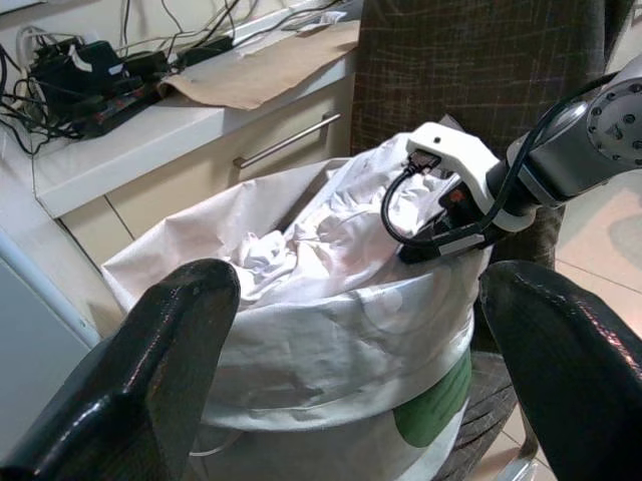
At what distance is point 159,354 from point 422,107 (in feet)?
1.847

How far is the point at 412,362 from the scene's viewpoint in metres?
0.360

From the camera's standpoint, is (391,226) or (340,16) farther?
(340,16)

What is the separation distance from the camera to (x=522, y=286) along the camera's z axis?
0.082 meters

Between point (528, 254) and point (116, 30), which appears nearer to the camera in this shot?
point (528, 254)

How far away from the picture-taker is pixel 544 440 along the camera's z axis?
75 millimetres

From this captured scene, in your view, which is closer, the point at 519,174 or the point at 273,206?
the point at 519,174

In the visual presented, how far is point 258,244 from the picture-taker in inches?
16.73

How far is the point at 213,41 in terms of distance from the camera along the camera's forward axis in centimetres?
89.0

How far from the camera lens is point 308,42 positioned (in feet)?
2.468

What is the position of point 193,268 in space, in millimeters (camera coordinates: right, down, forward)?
(-28, 6, 87)

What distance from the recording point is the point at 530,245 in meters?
0.472

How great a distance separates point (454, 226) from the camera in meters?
0.326

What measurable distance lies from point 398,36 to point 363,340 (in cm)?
43.6

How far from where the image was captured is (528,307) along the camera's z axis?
0.266ft

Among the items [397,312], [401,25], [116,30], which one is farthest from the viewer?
[116,30]

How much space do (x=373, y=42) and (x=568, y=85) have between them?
285 mm

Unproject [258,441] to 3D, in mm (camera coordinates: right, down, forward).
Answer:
(-59, 175, 355)

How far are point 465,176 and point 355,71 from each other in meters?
0.403

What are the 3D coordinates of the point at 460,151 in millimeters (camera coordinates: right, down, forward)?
(103, -69, 307)

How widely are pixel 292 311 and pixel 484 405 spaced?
357 mm

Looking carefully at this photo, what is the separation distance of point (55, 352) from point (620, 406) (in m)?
0.379

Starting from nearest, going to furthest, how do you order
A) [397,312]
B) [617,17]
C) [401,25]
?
1. [397,312]
2. [617,17]
3. [401,25]
